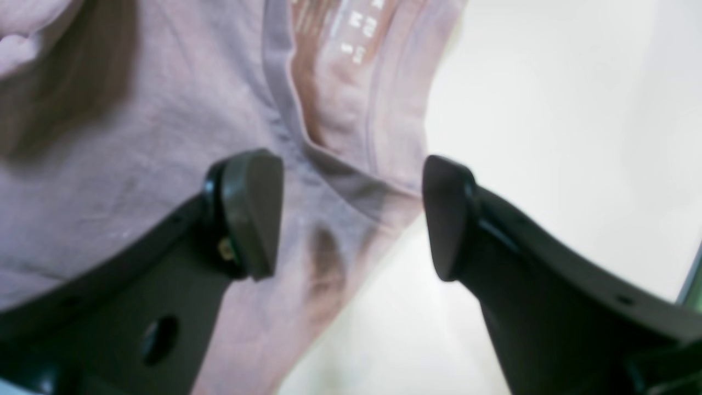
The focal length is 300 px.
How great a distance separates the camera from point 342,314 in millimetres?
172

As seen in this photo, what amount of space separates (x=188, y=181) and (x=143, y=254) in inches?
3.73

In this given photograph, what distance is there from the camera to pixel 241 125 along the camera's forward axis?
14.5 cm

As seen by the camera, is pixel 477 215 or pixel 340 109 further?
pixel 340 109

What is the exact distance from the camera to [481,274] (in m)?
0.079

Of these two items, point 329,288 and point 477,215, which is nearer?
point 477,215

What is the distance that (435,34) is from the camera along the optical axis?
15.6 centimetres

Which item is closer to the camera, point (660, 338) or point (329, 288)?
point (660, 338)

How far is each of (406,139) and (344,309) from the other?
10.1 centimetres

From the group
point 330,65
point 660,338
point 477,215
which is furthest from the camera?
point 330,65

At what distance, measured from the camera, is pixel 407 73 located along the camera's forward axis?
157mm

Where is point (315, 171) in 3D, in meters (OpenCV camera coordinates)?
(-0.019, -0.013, 0.153)

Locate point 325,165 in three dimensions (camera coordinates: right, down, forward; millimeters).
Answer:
(-13, -16, 150)

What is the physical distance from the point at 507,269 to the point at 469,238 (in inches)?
0.49

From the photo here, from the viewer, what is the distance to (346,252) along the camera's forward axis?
0.165m

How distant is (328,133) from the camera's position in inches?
5.93

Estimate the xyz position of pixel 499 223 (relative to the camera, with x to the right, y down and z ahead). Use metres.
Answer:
(0.035, 0.006, 0.071)

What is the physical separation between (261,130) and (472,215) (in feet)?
0.357

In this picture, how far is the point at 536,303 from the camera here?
62 mm

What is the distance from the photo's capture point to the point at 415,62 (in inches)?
6.19

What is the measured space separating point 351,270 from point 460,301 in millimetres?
72

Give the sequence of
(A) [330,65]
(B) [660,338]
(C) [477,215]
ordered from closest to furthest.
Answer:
(B) [660,338] → (C) [477,215] → (A) [330,65]
